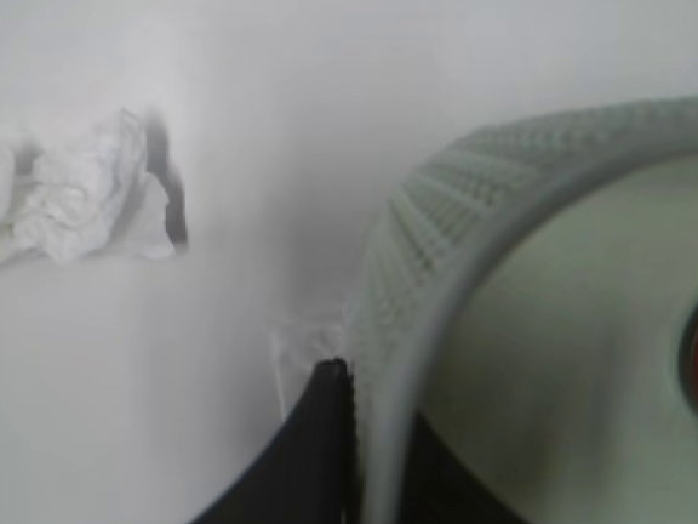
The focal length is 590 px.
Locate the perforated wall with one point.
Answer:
(487, 182)

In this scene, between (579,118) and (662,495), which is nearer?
(662,495)

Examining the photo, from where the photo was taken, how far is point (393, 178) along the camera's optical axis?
0.668 ft

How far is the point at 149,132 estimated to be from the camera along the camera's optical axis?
18.9 centimetres

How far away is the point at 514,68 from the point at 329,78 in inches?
2.50

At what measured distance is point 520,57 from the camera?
0.202 metres

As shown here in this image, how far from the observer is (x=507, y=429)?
16.1cm

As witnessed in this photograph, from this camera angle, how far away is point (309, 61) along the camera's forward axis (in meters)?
0.193

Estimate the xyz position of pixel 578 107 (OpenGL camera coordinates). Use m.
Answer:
(0.080, 0.054, -0.208)

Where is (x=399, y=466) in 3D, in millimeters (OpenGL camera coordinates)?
(7, -28, -81)

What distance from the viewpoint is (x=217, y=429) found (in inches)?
8.43

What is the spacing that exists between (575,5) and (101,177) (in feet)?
0.536

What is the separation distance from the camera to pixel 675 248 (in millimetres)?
159

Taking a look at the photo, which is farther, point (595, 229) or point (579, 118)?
point (579, 118)

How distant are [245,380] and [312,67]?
0.110 m

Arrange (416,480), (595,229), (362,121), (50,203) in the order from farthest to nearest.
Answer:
(362,121) > (50,203) > (595,229) > (416,480)

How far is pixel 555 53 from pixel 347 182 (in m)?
0.084

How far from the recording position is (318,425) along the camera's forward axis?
9.2 centimetres
